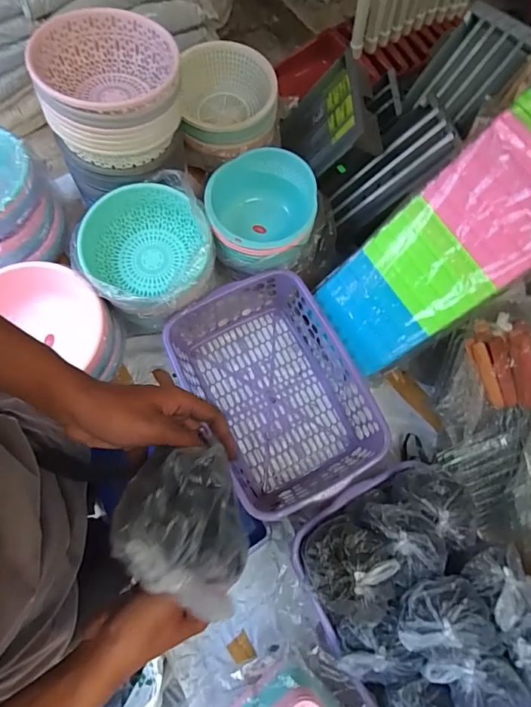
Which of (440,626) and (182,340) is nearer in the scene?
(440,626)

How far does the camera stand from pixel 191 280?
810 mm

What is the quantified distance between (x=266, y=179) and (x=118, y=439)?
2.424ft

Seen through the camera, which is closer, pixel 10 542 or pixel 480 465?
pixel 10 542

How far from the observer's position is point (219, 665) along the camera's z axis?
83.5 cm

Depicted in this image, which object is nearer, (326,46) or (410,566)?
(410,566)

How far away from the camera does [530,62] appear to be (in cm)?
77.1

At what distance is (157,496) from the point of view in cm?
33.9

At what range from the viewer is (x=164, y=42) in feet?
2.63

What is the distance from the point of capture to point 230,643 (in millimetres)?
851

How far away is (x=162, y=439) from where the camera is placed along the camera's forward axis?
1.255 feet

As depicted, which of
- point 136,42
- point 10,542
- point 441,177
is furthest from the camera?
point 136,42

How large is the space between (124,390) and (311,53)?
1153 mm

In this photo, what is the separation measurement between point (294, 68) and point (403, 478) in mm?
1073

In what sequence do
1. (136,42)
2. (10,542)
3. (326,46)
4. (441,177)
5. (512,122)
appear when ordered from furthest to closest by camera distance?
1. (326,46)
2. (136,42)
3. (441,177)
4. (512,122)
5. (10,542)

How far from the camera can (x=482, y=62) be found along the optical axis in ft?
2.76

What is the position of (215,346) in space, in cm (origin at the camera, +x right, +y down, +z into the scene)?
(-11.5, -1.6, 101.3)

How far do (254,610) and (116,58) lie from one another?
1101 millimetres

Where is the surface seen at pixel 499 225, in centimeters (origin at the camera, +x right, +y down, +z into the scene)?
(37.2, -20.3, 70.4)

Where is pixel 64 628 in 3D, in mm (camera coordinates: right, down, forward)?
(-222, 304, 490)

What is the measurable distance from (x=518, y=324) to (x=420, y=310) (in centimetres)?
15.9

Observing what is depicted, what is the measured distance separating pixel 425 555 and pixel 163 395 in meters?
0.52

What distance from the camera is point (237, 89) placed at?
1022 mm
